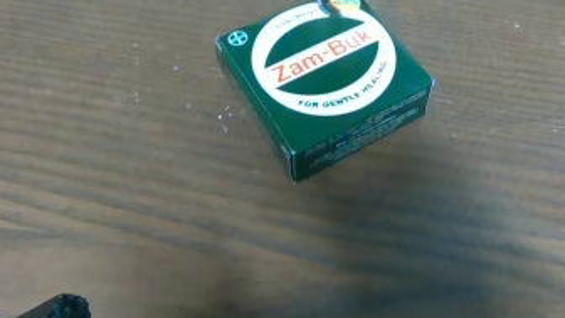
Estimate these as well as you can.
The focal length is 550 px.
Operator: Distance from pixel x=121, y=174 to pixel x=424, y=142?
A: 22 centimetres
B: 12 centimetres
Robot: B: 12 centimetres
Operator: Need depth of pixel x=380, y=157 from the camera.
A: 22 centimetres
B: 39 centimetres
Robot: A: 22 centimetres
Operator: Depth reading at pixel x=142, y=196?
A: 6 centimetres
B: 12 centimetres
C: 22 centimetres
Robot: C: 22 centimetres
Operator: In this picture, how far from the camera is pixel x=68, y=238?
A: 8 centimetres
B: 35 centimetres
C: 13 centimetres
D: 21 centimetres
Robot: D: 21 centimetres
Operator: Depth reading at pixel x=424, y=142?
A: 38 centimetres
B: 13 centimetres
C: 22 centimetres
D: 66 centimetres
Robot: C: 22 centimetres
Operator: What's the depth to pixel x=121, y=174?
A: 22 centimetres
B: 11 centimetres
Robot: A: 22 centimetres
